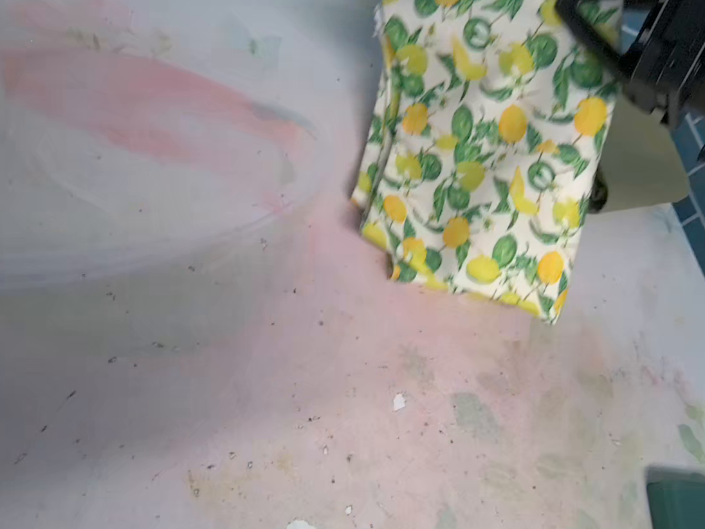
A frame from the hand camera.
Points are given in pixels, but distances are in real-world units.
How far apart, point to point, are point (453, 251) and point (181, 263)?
Close to 18.4 cm.
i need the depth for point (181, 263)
It's roughly 29.1 cm from the lens.
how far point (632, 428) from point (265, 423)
Roughly 35.8 cm.
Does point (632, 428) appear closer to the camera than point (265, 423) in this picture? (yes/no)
No.
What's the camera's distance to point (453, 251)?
The camera is 33.3 cm from point (453, 251).
